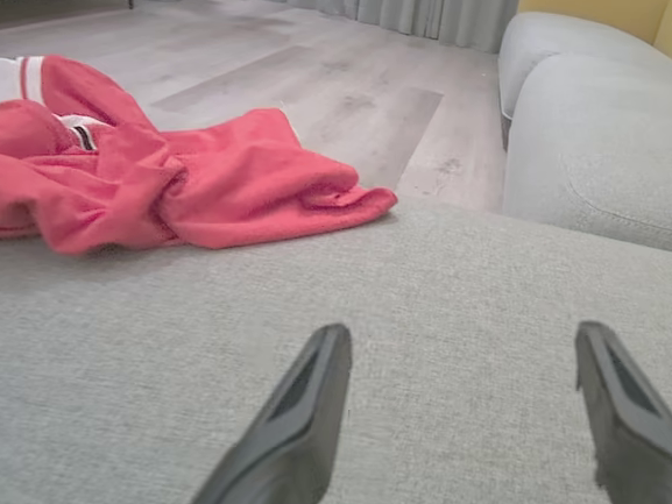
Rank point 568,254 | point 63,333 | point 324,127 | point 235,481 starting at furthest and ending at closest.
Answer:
point 324,127 → point 568,254 → point 63,333 → point 235,481

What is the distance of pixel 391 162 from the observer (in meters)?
1.559

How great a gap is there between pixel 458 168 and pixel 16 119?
1366 mm

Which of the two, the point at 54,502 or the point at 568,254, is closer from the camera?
the point at 54,502

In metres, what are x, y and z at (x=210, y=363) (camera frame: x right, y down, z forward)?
(-0.050, 0.046, 0.247)

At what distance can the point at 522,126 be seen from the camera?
1.135 m

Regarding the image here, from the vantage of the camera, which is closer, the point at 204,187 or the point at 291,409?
the point at 291,409

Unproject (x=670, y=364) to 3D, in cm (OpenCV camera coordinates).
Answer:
(16.6, 5.6, 25.6)

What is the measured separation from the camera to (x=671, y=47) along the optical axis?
210.4cm

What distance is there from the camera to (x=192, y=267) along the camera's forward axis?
0.313 metres

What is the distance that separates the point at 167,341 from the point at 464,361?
128 millimetres

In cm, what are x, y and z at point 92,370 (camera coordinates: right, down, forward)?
(-9.3, 4.7, 24.3)

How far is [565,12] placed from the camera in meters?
2.552

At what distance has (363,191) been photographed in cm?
37.8

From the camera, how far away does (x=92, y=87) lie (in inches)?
15.63

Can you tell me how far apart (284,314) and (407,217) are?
0.155 m

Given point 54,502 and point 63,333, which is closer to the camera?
point 54,502

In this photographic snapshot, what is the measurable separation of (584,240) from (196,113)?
4.767ft

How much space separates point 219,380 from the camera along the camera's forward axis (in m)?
0.239

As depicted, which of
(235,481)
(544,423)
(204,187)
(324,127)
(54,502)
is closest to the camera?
(235,481)

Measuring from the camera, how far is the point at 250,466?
0.076 m

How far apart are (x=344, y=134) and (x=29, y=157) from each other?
1429 mm

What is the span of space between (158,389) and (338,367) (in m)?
0.157
